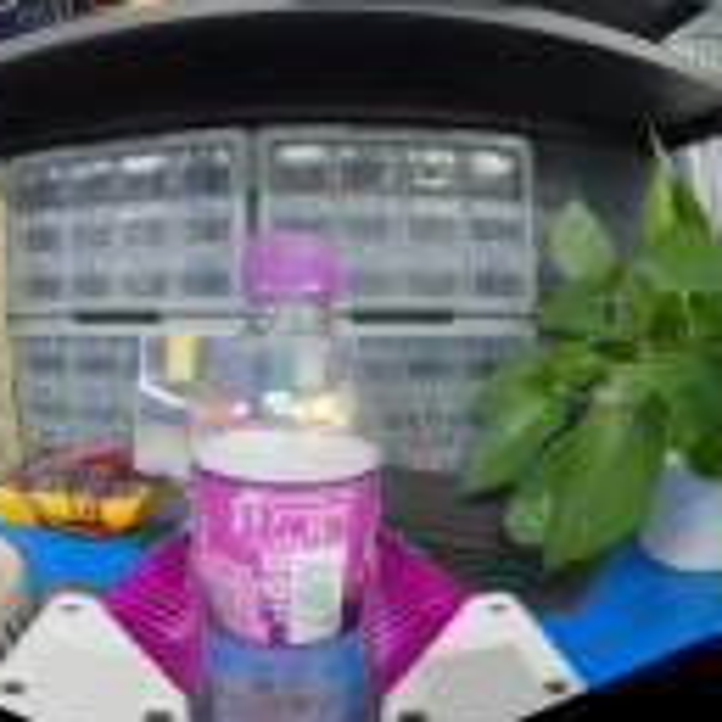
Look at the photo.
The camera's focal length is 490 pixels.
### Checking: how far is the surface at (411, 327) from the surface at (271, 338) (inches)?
About 14.0in

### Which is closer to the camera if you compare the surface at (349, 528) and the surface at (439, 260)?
The surface at (349, 528)

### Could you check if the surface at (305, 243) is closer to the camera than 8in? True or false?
True

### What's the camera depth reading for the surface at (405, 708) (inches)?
About 2.7in

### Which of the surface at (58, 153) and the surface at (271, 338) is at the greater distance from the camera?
The surface at (58, 153)

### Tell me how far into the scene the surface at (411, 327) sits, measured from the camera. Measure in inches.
About 18.4in

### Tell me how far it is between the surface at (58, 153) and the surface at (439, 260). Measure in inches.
About 16.2in

